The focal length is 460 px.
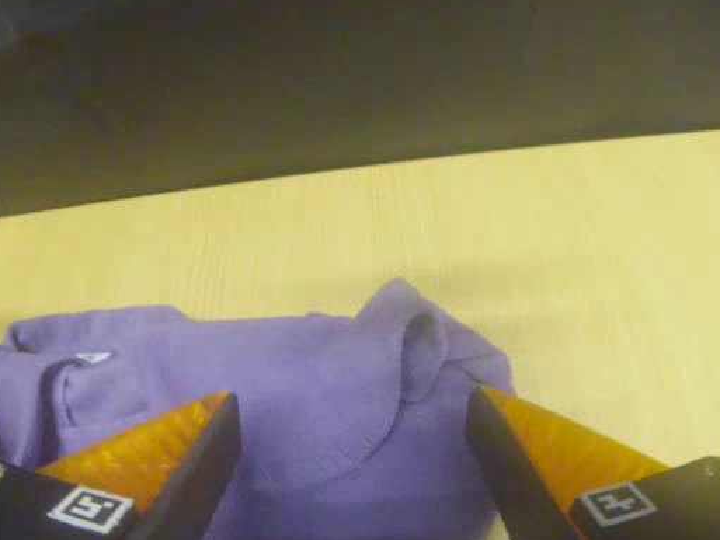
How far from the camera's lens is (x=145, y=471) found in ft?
0.324

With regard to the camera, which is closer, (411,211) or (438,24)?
(438,24)

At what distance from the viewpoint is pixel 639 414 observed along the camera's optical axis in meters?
0.208

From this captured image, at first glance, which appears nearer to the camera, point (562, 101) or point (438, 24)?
point (438, 24)

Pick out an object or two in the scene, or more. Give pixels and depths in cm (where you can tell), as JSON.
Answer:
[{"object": "small white tag", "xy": [96, 358], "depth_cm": 24.9}, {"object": "garment", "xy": [295, 453]}]

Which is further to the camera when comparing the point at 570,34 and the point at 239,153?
the point at 239,153

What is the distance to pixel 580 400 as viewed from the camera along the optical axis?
0.222m

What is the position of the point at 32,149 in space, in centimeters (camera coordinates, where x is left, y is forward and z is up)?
(29.0, 30.6, 10.9)

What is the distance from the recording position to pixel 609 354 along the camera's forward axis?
23.4 centimetres

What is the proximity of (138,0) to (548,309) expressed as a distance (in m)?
0.332

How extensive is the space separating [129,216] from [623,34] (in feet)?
1.435

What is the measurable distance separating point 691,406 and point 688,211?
6.86 inches

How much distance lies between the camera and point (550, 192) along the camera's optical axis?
12.30 inches

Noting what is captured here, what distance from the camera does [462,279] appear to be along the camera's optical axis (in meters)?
0.281

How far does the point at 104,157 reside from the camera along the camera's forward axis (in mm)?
324

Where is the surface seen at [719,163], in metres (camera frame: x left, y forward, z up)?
(-0.330, 0.303, 0.095)

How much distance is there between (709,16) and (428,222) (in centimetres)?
30.3

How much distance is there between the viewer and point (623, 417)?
0.210 metres
